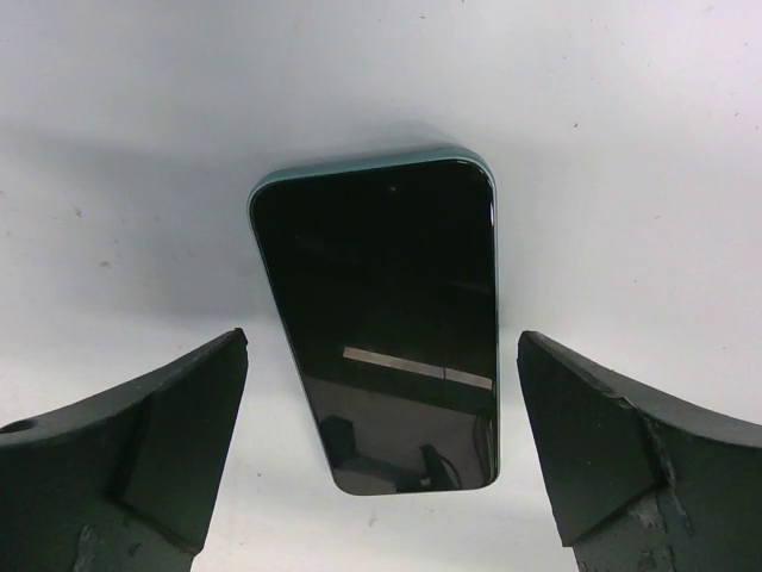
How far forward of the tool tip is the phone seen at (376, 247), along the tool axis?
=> 0.016 meters.
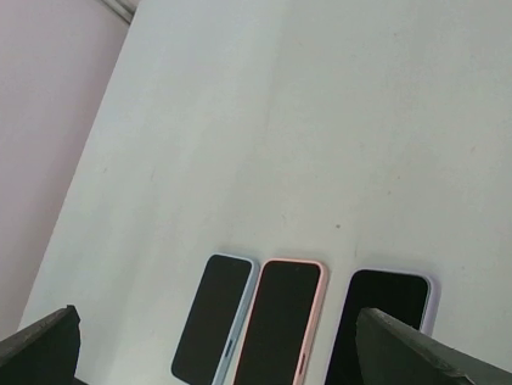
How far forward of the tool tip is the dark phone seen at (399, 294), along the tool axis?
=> 0.147 meters.
